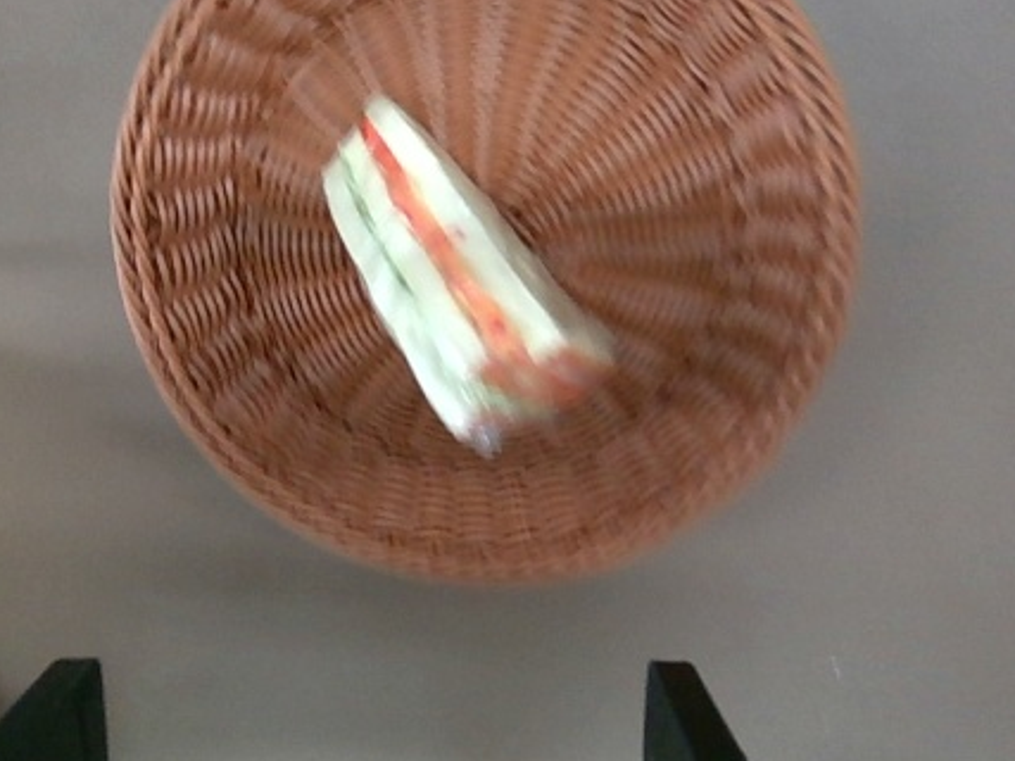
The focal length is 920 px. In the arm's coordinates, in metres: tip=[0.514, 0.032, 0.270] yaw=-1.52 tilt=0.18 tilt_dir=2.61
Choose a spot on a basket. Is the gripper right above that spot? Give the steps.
Basket: at (583, 34)
Going straight down, the gripper lands at: (455, 401)
Offset right in the image ~ 0.042 m
Offset up in the image ~ 0.116 m
Image right, in the arm's axes = (cos(yaw), sin(yaw)) = (cos(-1.52), sin(-1.52)) = (0.051, -0.999)
Image up, in the arm's axes = (-sin(yaw), cos(yaw)) = (0.999, 0.051)
Move = offset right * image right + offset up * image up = 0.042 * (0.051, -0.999) + 0.116 * (0.999, 0.051) = (0.118, -0.036) m
Target = tip + move = (0.514, 0.032) + (0.118, -0.036) = (0.632, -0.004) m
Length of the move = sqrt(0.118**2 + (-0.036)**2) = 0.123 m
Lined up (within 0.02 m)? 0.123 >= 0.02, so no
